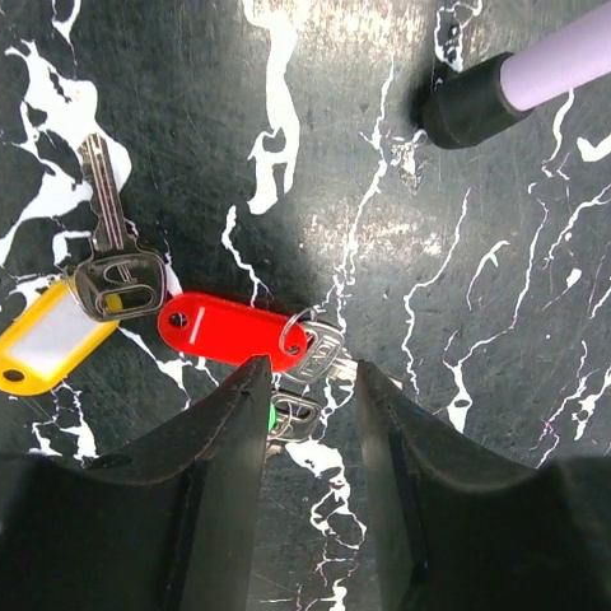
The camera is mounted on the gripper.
Q: If the small red key at <213, 327> is nudged a bit to the right in the camera view, does the horizontal gap between it and the yellow key at <54, 336> shrink?
A: no
Q: If this photo were rotated a quarter turn clockwise, would the small red key at <213, 327> end up below or above the yellow key at <54, 336>?
A: below
